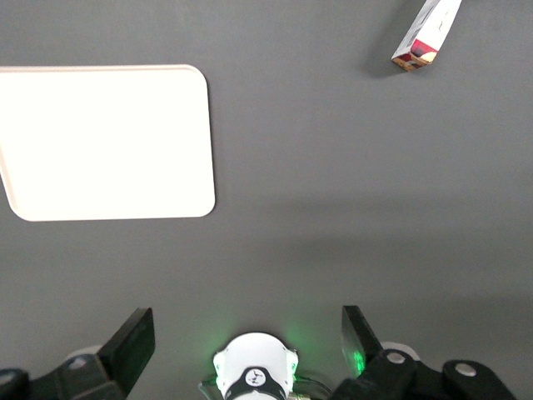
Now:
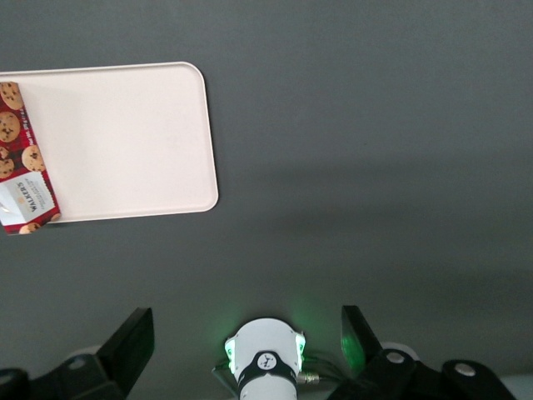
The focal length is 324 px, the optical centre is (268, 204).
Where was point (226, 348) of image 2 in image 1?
[215, 363]
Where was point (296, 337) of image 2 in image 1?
[289, 354]
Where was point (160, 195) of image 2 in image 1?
[156, 198]
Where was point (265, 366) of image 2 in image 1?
[253, 382]
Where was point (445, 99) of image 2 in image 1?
[448, 114]
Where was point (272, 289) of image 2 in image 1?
[265, 303]
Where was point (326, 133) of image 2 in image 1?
[326, 143]
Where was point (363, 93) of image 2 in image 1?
[365, 105]
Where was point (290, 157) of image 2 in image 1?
[289, 165]
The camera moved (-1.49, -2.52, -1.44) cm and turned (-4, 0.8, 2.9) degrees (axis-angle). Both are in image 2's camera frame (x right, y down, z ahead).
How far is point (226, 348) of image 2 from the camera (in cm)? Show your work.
In image 1: (215, 363)
Lens distortion: small
Without the rotation = (215, 363) rotated by (4, -0.8, -2.9) degrees = (219, 339)
Disparity in y = 339 - 348 = -9 px, too small to triangulate
Depth: about 71.0 cm
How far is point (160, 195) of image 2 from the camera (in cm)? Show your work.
In image 1: (156, 198)
Lens distortion: small
Without the rotation = (156, 198) rotated by (4, -0.8, -2.9) degrees = (150, 181)
Disparity in y = 181 - 195 = -14 px
Pixels from centre = 181 - 204 = -23 px
Depth = (focal length * move down - pixels from centre * move ahead) / disparity = (324 * (-2.52) - (-23) * (-1.44)) / (-14) = (-816.48 - 33.12) / (-14) = -849.6 / (-14) = 60.7 cm
